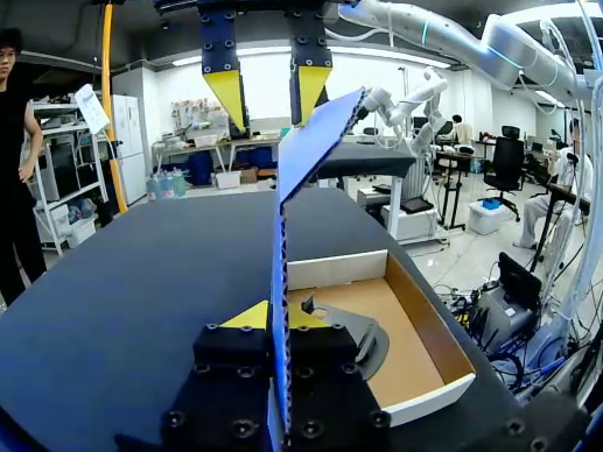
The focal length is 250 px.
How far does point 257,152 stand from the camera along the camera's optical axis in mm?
4317

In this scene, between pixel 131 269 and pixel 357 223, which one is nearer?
pixel 131 269

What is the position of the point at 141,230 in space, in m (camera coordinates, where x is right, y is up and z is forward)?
(-0.366, -0.013, 0.482)

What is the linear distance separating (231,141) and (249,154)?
40.6 cm

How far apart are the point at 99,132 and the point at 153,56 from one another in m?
4.436

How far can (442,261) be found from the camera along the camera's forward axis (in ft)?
5.481

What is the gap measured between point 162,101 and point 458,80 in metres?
6.989

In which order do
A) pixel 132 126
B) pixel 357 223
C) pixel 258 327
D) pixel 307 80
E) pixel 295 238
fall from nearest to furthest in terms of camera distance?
pixel 258 327
pixel 307 80
pixel 295 238
pixel 357 223
pixel 132 126

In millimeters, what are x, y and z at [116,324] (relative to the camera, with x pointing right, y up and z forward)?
(-216, -123, 214)

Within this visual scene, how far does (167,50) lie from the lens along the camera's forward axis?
10.897ft

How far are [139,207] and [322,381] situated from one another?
785 millimetres

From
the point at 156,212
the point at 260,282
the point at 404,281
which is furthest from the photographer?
the point at 156,212

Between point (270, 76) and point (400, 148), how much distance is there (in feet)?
11.610

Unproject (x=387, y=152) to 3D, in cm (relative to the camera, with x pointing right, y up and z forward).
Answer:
(59.5, 49.3, 155.3)

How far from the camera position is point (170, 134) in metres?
4.244

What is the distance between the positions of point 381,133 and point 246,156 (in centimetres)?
245.2

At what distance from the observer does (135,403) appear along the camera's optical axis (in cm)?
13.1

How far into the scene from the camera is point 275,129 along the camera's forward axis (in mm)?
4522

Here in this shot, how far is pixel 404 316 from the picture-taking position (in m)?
0.236

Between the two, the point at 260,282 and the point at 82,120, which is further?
the point at 82,120

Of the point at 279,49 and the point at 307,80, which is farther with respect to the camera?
the point at 279,49

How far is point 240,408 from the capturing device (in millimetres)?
54

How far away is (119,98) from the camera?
2860 mm
